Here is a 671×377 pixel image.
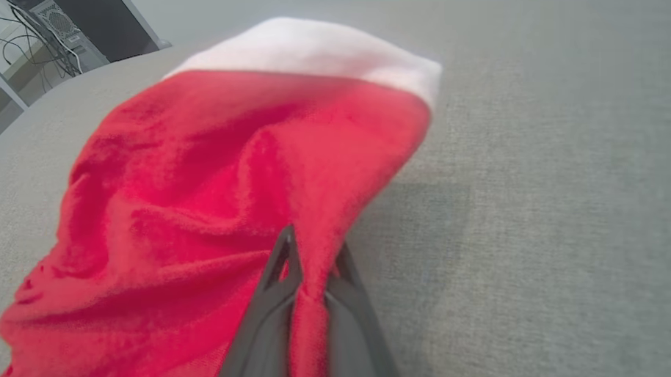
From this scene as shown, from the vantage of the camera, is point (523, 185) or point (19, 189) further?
point (19, 189)

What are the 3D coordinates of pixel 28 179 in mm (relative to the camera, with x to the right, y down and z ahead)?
(-319, -9, 347)

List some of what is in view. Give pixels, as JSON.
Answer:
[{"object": "red cloth", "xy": [217, 201]}]

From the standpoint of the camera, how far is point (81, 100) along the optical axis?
1.459 ft

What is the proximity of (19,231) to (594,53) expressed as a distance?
1.413 feet

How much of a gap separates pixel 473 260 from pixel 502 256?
0.01 m

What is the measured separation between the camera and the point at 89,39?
1058 mm

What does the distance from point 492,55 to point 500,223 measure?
0.11m

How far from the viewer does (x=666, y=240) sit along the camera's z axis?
12.7cm

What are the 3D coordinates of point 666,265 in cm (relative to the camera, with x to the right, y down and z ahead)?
(10.6, 2.5, 12.3)

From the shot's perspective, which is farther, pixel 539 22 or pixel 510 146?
pixel 539 22

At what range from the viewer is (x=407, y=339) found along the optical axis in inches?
5.29

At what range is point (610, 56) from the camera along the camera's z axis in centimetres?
18.3

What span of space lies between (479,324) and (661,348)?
0.05 meters

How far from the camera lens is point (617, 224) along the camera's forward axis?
5.31 inches

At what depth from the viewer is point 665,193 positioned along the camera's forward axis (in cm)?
13.6

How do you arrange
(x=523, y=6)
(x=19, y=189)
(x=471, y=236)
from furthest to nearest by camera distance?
(x=19, y=189)
(x=523, y=6)
(x=471, y=236)

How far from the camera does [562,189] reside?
14.9cm
